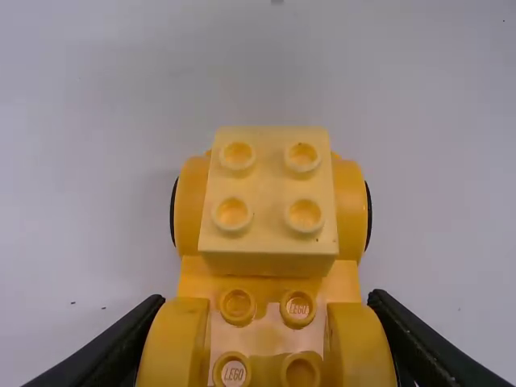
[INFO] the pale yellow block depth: 80 millimeters
